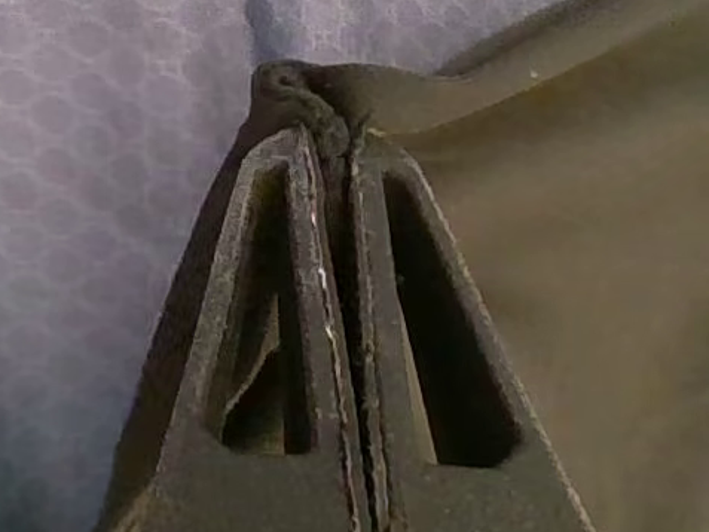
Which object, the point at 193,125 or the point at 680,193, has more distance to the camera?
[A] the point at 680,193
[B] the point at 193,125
A
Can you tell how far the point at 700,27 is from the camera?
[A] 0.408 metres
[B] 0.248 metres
B
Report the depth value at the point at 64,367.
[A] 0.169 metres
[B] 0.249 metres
A
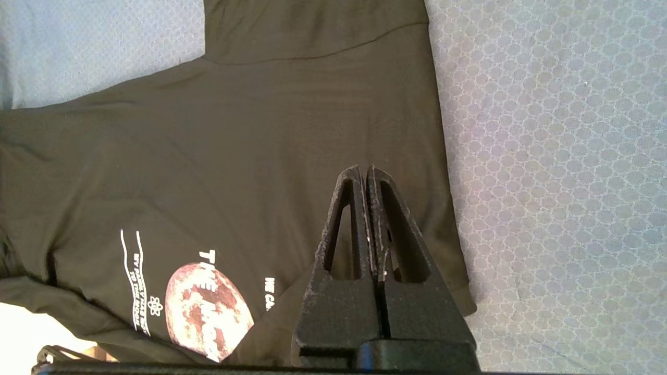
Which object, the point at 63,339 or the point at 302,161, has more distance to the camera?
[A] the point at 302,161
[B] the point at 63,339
B
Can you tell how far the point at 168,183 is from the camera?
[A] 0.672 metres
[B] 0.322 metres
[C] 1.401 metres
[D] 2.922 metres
B
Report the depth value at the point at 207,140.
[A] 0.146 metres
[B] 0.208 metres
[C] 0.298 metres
C
